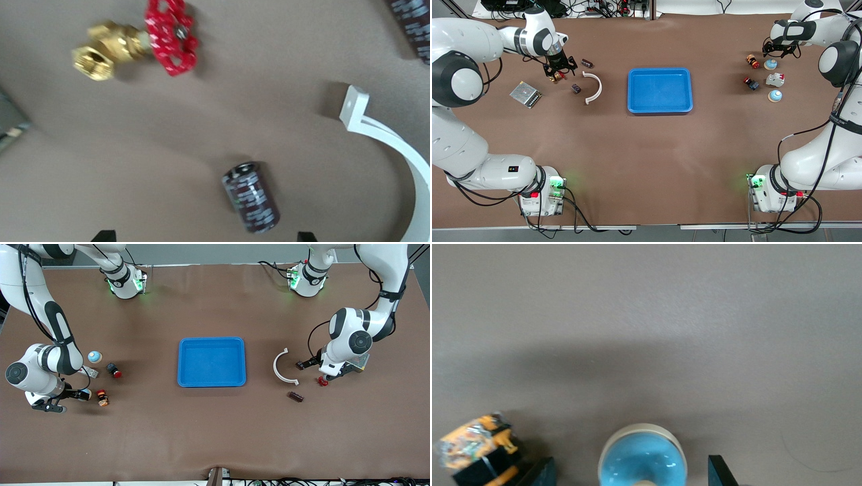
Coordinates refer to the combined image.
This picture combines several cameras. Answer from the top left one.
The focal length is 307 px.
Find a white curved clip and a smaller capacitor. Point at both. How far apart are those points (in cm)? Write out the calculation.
White curved clip: pixel (428, 208), depth ≈ 21.7 cm
Smaller capacitor: pixel (252, 197), depth ≈ 22.2 cm
Difference across the image ≈ 12.6 cm
Depth difference = 22.2 − 21.7 = 0.5 cm
Total distance = √(difference across the image² + depth difference²) = √(12.6² + 0.5²) = 12.6 cm
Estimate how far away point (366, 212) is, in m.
0.243
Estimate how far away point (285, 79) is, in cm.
21.7
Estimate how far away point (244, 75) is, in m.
0.219
